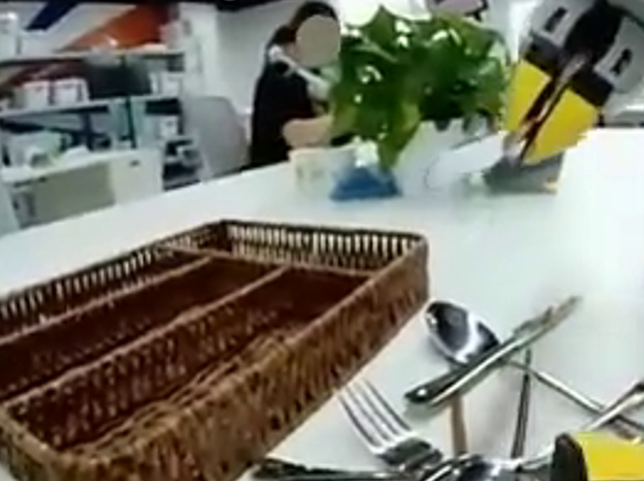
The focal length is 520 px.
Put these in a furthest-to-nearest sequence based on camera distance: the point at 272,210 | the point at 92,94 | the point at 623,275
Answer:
the point at 92,94, the point at 272,210, the point at 623,275

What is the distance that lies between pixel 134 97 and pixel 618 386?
13.461ft

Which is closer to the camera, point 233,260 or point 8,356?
point 8,356

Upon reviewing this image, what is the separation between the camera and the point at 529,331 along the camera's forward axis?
0.351m

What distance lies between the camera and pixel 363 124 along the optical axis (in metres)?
0.781

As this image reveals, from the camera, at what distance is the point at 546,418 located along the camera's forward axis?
0.252m

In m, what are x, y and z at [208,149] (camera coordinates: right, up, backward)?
(-0.413, 0.331, -1.853)

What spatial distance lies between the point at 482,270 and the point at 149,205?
2.515 ft

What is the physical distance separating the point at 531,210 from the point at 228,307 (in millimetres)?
495

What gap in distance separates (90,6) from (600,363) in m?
5.364

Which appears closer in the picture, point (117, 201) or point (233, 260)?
point (233, 260)

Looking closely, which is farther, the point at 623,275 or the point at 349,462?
the point at 623,275

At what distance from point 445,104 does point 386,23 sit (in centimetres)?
19.9

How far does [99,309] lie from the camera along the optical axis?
35.6 cm

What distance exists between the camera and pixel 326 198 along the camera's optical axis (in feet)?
3.066

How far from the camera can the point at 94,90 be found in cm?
378.2

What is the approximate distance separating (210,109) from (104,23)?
3.626 meters

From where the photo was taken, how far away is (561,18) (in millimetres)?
255

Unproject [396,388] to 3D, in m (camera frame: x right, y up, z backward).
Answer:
(0.045, -0.090, -0.305)

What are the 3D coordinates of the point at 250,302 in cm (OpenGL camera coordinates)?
(-5.0, -4.4, -36.7)

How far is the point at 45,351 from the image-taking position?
1.036ft

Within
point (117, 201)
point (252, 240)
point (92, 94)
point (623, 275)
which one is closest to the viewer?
point (623, 275)

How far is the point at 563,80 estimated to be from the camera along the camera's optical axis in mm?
243
